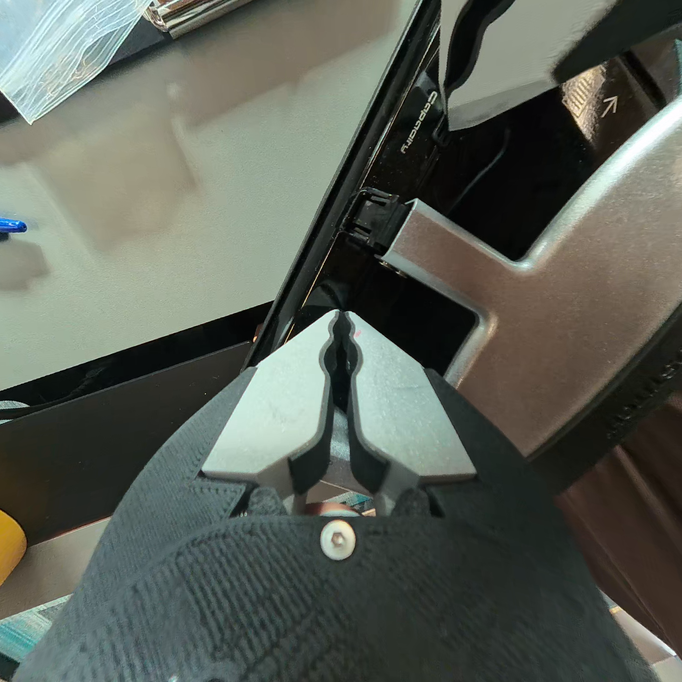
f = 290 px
Q1. So which is further, the surface at <636, 79> or the surface at <463, 585>?
A1. surface at <636, 79>

Q2. Where along the depth axis is the surface at <106, 227>, counting from the camera, in meters? Just the number.
A2. 0.144

Q3. At what distance from the camera does the surface at <595, 520> appear, in meters? Just the number.
A3. 0.240

Q4. Estimate the distance between the camera and the surface at <615, 316>. Give it in meters. Just the number.
A4. 0.121

Q5. Less than 0.021m between the lens and the surface at <487, 615>? Write 1 for yes and 0 for no.
A5. 0

Q6. Work out how far the surface at <660, 173> is from the camera's viewpoint. Give it in meters. Just the number.
A6. 0.103

Q7. Determine the distance from the surface at <615, 316> to the surface at <595, 520>. Give it in meters. Just the number.
A7. 0.222

